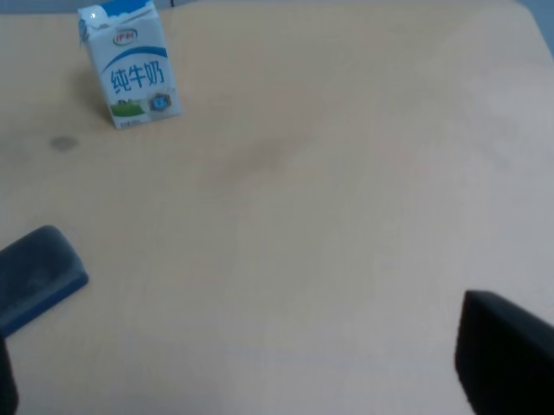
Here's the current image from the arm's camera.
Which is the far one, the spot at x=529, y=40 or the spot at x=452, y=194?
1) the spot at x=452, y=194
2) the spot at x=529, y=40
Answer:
2) the spot at x=529, y=40
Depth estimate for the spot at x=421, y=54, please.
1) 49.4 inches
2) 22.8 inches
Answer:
2) 22.8 inches
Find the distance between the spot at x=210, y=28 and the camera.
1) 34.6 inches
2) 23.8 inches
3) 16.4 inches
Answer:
2) 23.8 inches
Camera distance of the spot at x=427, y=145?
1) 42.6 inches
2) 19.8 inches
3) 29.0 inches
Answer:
2) 19.8 inches
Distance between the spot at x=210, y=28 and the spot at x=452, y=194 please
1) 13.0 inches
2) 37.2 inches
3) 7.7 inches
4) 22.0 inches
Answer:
1) 13.0 inches
